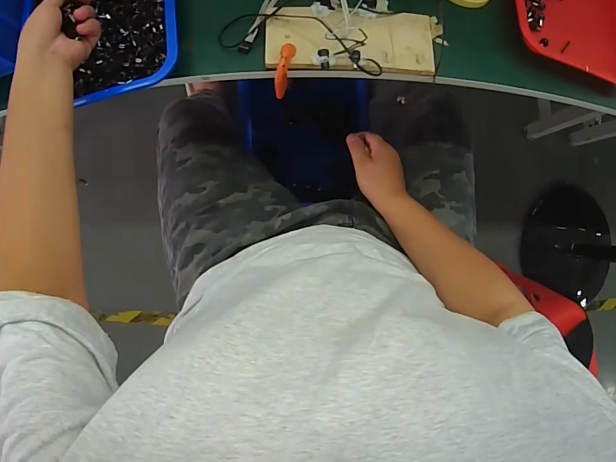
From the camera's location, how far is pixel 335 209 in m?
0.59

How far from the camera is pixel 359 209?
1.973 ft

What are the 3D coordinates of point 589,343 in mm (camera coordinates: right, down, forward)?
(615, 227, 681)

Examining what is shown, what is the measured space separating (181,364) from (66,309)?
117 mm

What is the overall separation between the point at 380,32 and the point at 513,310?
1.154ft

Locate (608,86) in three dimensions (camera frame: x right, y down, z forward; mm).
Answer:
(502, -247, 490)

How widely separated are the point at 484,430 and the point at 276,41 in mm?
438

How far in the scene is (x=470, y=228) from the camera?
0.63 meters

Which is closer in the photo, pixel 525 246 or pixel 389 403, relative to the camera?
pixel 389 403

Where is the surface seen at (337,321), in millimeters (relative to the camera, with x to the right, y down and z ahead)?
(27, 80, 349)

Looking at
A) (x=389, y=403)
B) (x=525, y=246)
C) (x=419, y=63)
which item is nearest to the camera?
(x=389, y=403)

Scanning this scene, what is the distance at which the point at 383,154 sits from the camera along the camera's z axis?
59.1 centimetres

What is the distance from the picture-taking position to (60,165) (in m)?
0.31

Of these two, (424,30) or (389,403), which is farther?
(424,30)

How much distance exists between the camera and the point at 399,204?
1.740ft

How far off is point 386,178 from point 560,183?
102.3 centimetres

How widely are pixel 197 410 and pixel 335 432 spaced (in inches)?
3.82

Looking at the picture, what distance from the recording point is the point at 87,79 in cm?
42.0

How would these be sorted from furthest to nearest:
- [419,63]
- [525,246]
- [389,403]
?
[525,246] → [419,63] → [389,403]

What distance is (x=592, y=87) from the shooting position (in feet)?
1.64

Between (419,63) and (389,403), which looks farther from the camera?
(419,63)

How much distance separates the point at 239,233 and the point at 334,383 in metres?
0.33

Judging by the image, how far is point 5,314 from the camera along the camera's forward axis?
0.26m
